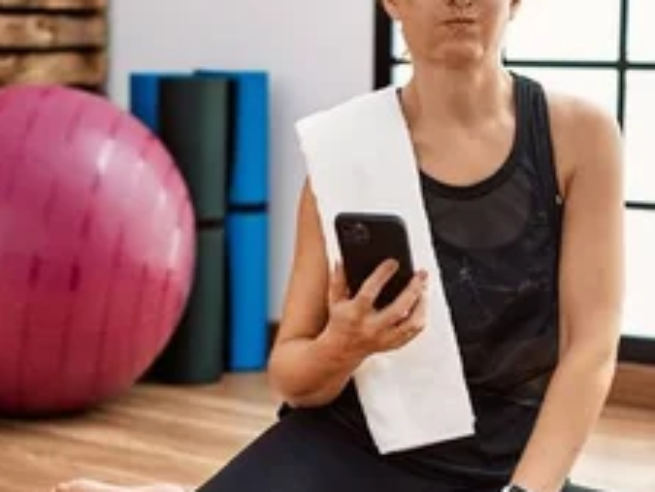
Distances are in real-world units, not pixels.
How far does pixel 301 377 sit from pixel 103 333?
1.27m

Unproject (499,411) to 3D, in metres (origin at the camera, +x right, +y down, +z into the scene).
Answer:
(0.22, 0.21, 2.09)

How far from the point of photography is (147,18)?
4208 millimetres

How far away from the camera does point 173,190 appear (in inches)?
134

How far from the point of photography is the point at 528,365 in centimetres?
209

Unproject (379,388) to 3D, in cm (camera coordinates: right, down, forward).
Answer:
(7, 18, 206)

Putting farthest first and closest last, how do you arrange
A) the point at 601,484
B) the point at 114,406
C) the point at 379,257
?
the point at 114,406, the point at 601,484, the point at 379,257

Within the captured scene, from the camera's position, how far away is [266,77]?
3.85 meters

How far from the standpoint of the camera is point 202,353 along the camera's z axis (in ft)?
12.3

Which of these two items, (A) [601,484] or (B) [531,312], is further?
(A) [601,484]

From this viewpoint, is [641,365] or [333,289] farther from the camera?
[641,365]

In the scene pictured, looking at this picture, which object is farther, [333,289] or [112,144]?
[112,144]

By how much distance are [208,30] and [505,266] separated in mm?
2167

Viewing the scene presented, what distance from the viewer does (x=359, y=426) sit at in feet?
6.94

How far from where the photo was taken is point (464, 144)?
2088 mm

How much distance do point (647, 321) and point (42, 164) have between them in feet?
4.61

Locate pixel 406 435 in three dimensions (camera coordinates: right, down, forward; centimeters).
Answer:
(10, 24, 206)

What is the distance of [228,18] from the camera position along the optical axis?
4062 millimetres

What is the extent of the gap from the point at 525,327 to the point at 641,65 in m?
1.70

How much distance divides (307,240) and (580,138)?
0.37 meters

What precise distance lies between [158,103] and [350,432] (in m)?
1.73

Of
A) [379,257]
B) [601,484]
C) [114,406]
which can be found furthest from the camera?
[114,406]

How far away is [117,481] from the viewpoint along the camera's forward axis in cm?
292
